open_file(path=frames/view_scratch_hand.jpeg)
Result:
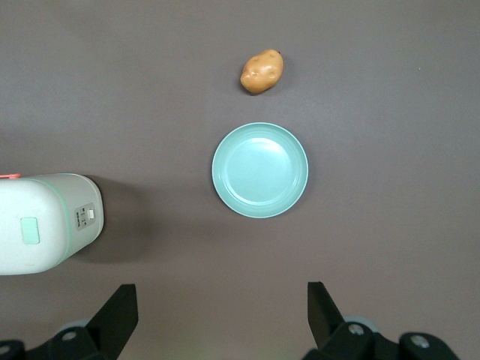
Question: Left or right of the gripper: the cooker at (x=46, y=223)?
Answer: Left

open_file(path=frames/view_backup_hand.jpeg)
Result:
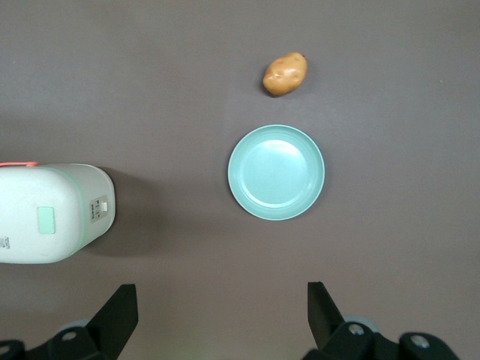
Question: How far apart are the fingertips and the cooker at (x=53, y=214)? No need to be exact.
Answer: Approx. 0.42 m

